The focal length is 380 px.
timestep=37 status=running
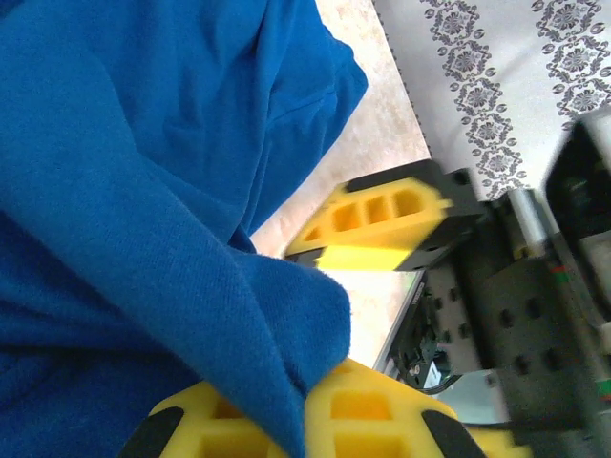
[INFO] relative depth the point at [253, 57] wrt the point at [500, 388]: 13.4 cm.
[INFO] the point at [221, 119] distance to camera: 24.7 cm.
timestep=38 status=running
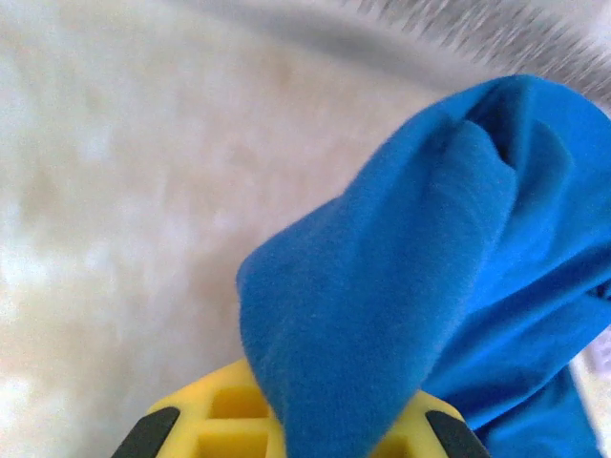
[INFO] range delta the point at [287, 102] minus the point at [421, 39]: -8.5 cm.
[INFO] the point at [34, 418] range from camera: 18.0 cm.
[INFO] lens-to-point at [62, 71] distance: 23.0 cm.
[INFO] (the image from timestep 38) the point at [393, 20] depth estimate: 37.1 cm.
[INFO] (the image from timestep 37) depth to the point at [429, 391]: 44.1 cm.
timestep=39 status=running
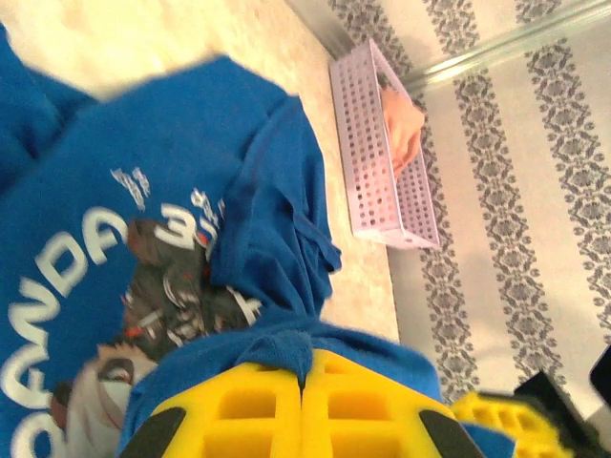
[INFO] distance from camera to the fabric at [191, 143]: 31.3 cm.
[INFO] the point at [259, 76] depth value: 43.5 cm.
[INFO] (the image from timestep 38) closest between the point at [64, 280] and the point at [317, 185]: The point at [64, 280].
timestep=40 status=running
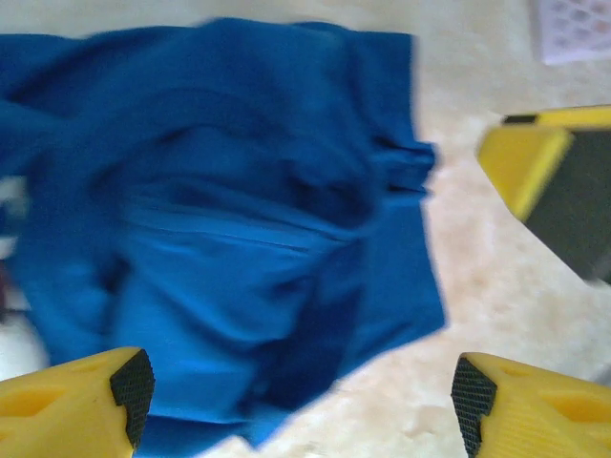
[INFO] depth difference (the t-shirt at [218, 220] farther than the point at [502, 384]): 8.9 cm.
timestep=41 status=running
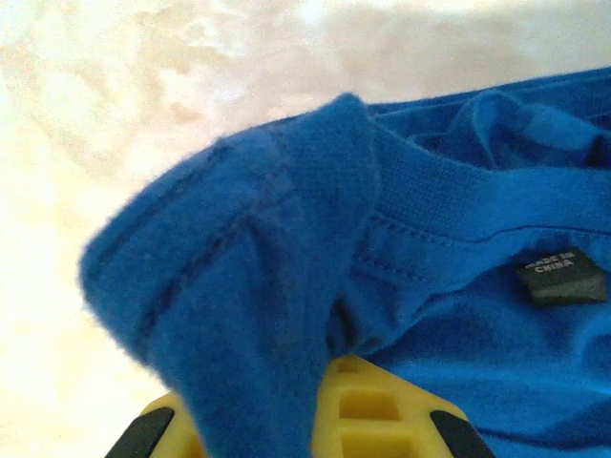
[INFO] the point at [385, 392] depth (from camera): 7.1 cm.
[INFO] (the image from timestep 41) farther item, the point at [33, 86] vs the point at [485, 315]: The point at [33, 86].
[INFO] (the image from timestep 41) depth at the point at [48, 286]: 15.9 cm.
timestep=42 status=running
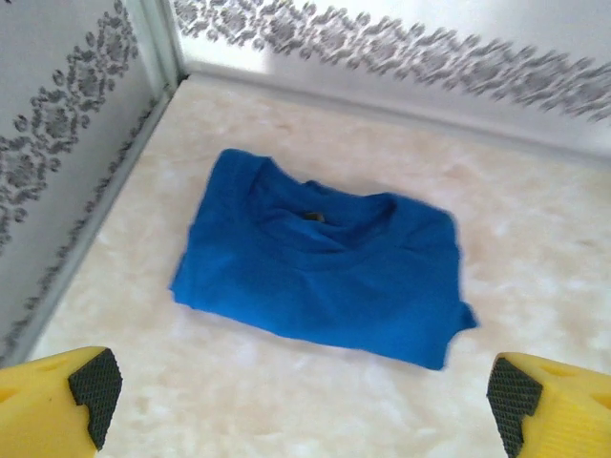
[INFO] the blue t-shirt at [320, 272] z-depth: 31.9 cm.
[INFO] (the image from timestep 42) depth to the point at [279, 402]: 31.4 cm.
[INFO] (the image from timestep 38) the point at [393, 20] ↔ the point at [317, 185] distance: 20.0 cm.
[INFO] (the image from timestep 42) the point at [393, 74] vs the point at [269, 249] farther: The point at [393, 74].
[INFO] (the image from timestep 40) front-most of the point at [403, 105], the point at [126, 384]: The point at [126, 384].
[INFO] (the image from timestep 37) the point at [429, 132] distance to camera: 66.8 cm.
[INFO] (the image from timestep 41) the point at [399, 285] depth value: 8.6 cm.
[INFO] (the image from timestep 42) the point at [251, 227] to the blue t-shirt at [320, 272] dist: 7.4 cm.
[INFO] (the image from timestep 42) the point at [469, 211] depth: 41.5 cm.
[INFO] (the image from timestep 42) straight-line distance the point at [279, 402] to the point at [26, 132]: 31.9 cm.
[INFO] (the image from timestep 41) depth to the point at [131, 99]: 14.3 cm.
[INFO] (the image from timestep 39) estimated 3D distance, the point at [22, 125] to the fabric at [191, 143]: 13.0 cm.
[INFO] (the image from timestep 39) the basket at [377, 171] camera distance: 57.1 cm.
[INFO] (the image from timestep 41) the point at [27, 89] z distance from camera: 14.9 cm.
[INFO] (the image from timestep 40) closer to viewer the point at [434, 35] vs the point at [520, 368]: The point at [520, 368].
